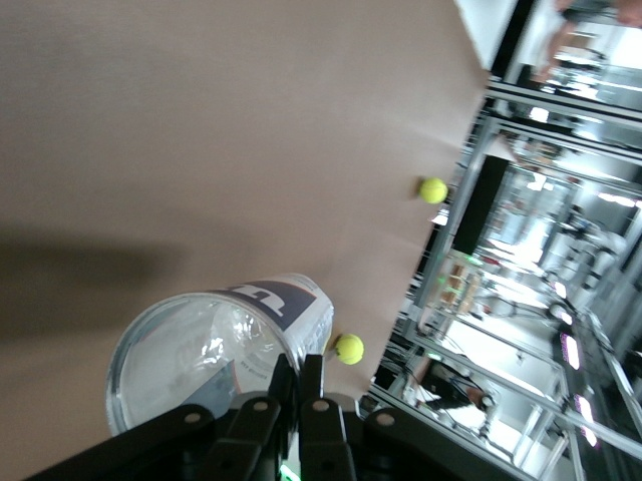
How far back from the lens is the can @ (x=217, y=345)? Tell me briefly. 9.1 inches or so.
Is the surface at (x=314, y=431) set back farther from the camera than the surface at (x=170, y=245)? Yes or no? No
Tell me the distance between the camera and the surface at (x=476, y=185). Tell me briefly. Depth: 72.8 inches.
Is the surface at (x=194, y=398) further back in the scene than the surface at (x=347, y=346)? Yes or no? No
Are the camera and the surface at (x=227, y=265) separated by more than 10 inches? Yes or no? Yes
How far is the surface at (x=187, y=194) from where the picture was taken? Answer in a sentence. I'd estimate 13.2 inches.
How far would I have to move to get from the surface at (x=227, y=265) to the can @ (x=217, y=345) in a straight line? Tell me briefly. ~7.9 inches
